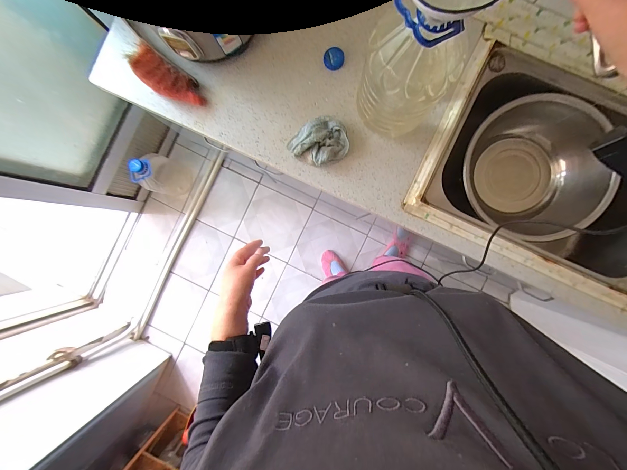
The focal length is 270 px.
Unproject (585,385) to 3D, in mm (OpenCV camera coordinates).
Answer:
(201, 112, 202)

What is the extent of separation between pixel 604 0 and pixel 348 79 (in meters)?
0.495

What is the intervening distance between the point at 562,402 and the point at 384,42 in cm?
47.8

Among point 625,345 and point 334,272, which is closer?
point 625,345

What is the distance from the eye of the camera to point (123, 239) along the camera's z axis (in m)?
1.386

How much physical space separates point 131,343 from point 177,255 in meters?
0.460

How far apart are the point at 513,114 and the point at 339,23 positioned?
515 millimetres

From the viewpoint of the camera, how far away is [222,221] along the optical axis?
53.36 inches

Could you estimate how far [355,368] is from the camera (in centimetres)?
24.1

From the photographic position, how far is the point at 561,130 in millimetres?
689

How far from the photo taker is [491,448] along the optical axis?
15.7cm

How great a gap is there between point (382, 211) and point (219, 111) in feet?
1.548

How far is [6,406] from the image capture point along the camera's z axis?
2.634ft

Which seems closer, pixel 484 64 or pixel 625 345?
pixel 484 64

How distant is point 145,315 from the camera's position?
1352 mm

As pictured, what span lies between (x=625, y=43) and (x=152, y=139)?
54.68 inches

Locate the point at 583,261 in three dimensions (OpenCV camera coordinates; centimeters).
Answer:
(75.5, 7.5, 76.4)

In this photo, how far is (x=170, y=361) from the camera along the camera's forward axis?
1.368 meters

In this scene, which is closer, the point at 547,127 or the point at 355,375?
the point at 355,375

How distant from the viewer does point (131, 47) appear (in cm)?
63.9

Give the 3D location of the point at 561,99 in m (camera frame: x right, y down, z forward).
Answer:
(0.597, -0.326, 0.657)

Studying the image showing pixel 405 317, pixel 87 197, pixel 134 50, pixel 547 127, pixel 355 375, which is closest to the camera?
pixel 355 375

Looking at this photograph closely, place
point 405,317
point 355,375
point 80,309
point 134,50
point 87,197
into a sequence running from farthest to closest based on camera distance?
point 80,309, point 87,197, point 134,50, point 405,317, point 355,375
